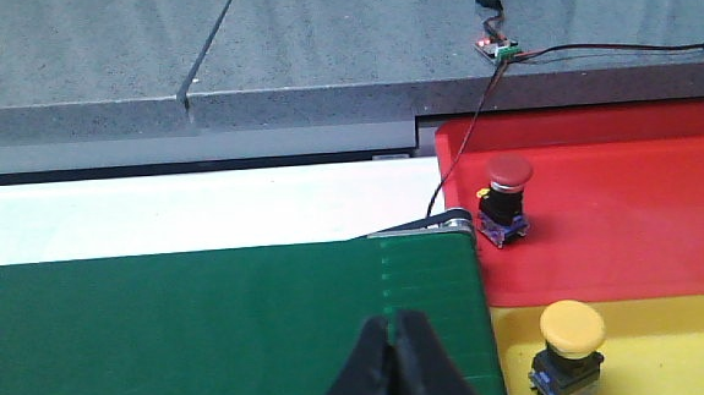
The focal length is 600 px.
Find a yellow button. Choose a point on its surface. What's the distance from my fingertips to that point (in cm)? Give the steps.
Where the fingertips would meet: pixel (399, 360), depth ~ 11.7 cm
Yellow button: pixel (572, 327), depth ~ 35.6 cm
Ahead = object depth - fingertip depth = 35.6 - 11.7 = 23.9 cm
Right of the fingertips ~ 10.4 cm
Down from the fingertips ~ 4.5 cm
Distance = sqrt(ahead**2 + right**2 + down**2) = sqrt(23.9**2 + 10.4**2 + 4.5**2) = 26.5 cm
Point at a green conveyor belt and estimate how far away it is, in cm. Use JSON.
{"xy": [213, 343], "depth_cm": 37.7}
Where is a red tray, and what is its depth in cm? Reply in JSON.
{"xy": [654, 199], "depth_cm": 54.8}
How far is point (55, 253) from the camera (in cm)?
54.6
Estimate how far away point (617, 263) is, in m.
0.491
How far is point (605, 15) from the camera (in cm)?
64.7
